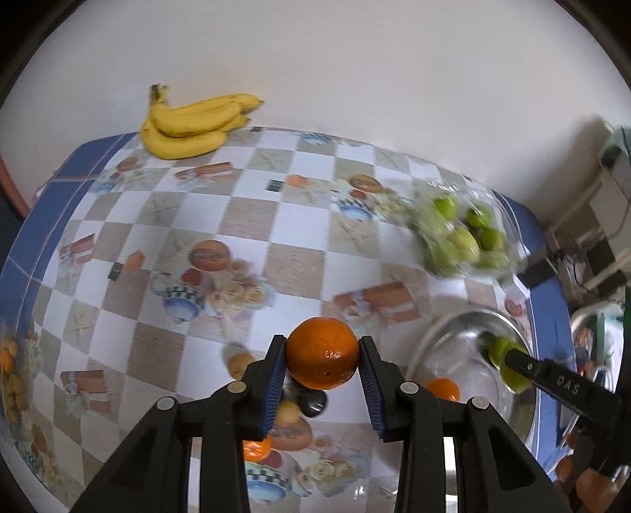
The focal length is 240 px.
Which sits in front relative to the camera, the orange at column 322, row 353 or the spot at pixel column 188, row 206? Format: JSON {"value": "orange at column 322, row 353"}
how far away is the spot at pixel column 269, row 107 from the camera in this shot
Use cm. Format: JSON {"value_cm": 35}
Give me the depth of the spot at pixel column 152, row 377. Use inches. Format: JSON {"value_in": 7}
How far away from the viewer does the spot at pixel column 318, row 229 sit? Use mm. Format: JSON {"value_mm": 295}
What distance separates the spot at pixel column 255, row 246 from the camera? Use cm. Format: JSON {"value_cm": 27}
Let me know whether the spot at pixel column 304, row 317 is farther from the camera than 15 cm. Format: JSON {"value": true}
